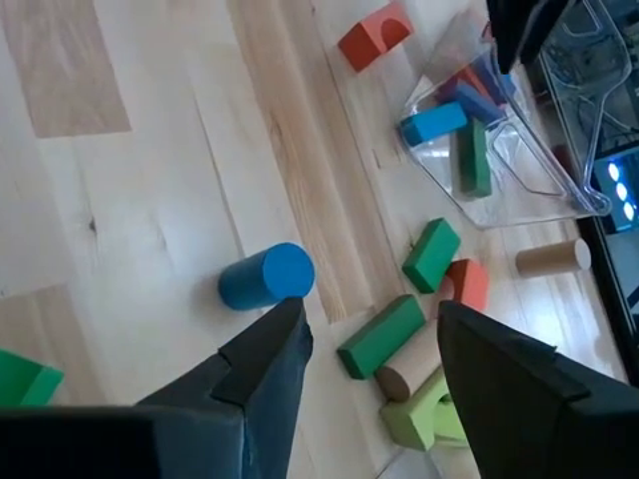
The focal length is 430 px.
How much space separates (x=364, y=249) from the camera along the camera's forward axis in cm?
32.5

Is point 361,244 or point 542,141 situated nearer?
point 361,244

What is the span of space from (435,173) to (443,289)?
0.109 meters

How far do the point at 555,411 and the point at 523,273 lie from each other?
1.354 feet

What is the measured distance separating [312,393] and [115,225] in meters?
0.153

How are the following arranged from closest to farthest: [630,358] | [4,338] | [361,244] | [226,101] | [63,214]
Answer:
[4,338], [63,214], [226,101], [361,244], [630,358]

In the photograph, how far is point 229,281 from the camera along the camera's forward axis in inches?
9.54

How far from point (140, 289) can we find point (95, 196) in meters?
0.053

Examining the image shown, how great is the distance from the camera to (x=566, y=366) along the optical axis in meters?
0.068

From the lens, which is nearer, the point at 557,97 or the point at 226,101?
the point at 226,101

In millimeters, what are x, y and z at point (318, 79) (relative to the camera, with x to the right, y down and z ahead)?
(0, -123, 334)

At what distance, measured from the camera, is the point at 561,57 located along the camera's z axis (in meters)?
0.550

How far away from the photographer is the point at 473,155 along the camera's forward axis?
0.404 meters

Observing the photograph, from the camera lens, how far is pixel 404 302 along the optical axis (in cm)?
31.9

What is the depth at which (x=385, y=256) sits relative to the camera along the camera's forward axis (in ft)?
1.098

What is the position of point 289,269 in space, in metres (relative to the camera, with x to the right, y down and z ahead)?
(-0.014, 0.015, 0.214)

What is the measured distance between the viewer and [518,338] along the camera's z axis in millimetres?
79

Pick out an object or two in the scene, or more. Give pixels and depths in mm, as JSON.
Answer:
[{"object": "blue cylinder", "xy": [266, 277], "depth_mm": 207}]
